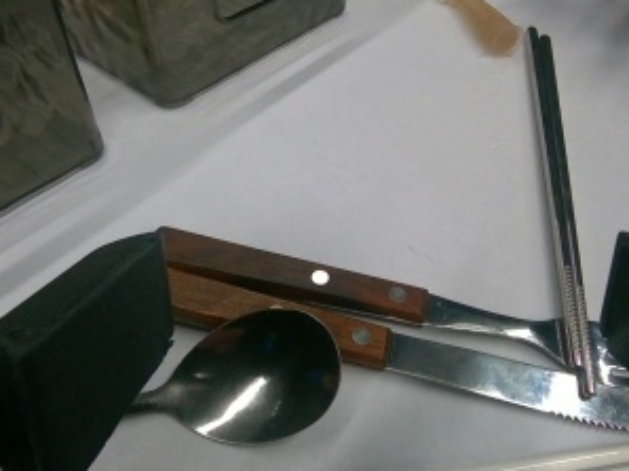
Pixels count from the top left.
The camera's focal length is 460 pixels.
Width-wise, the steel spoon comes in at 4.5 cm.
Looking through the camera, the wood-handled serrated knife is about 14.4 cm away.
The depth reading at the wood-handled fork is 15.5 cm.
